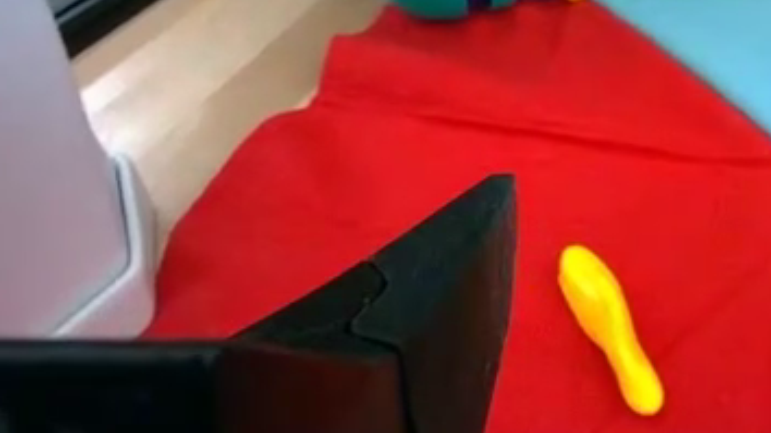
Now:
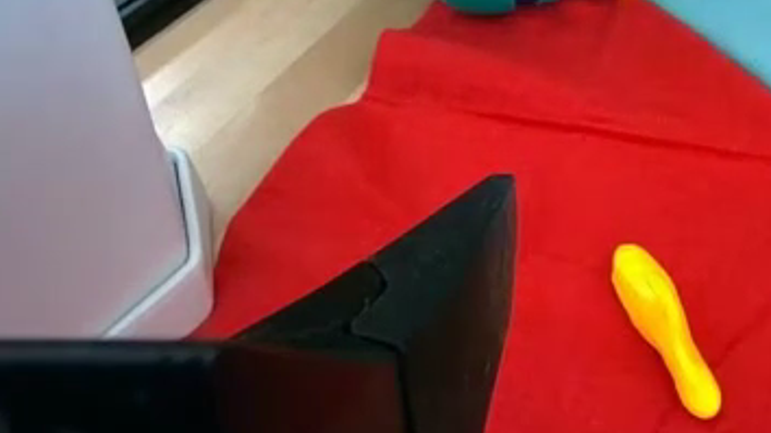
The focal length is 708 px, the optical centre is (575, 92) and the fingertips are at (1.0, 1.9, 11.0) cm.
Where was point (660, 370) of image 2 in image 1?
[604, 368]
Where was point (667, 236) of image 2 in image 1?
[614, 237]
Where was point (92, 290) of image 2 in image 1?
[27, 298]
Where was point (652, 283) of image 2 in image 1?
[597, 283]
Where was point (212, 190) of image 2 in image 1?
[156, 197]
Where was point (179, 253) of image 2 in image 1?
[120, 259]
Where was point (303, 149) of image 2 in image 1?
[250, 154]
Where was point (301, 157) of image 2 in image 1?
[248, 163]
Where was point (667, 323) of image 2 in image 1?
[611, 322]
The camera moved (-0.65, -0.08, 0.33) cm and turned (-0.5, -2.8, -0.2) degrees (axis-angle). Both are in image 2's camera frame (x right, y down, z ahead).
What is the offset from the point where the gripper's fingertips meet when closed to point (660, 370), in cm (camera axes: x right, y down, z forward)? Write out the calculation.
Match in image 1: (604, 368)
Lens distortion: small
Without the rotation = (604, 368) rotated by (0.5, 2.8, 0.2) degrees = (638, 362)
Disparity in x = 638 − 660 = -22 px
Pixels from centre = 638 − 575 = 63 px
Depth = (focal length × move right − pixels from centre × move ahead) / disparity = (708 × (-0.65) − 63 × 0.33) / (-22) = (-460.2 − 20.79) / (-22) = -480.99 / (-22) = 21.9 cm
Right of the camera = (x − centre x) × depth / focal length = (660 − 575) × 21.9 / 708 = 2.6 cm
Down from the camera = (y − centre y) × depth / focal length = (370 − 92) × 21.9 / 708 = 8.6 cm
From the fingertips = (right, down, depth) − fingertips = (2.6, 8.6, 21.9) − (1.0, 1.9, 11.0) = (1.6, 6.7, 10.9) cm
Is that point where the fingertips would close? no
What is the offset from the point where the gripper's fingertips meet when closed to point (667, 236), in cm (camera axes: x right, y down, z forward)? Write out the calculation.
Match in image 1: (614, 237)
Lens distortion: small
Without the rotation = (614, 237) rotated by (0.5, 2.8, 0.2) degrees = (648, 231)
Disparity in x = 648 − 667 = -19 px
Pixels from centre = 648 − 575 = 73 px
Depth = (focal length × move right − pixels from centre × move ahead) / disparity = (708 × (-0.65) − 73 × 0.33) / (-19) = (-460.2 − 24.09) / (-19) = -484.29 / (-19) = 25.5 cm
Right of the camera = (x − centre x) × depth / focal length = (667 − 575) × 25.5 / 708 = 3.3 cm
Down from the camera = (y − centre y) × depth / focal length = (236 − 92) × 25.5 / 708 = 5.2 cm
From the fingertips = (right, down, depth) − fingertips = (3.3, 5.2, 25.5) − (1.0, 1.9, 11.0) = (2.3, 3.3, 14.5) cm
Is that point where the fingertips would close? no
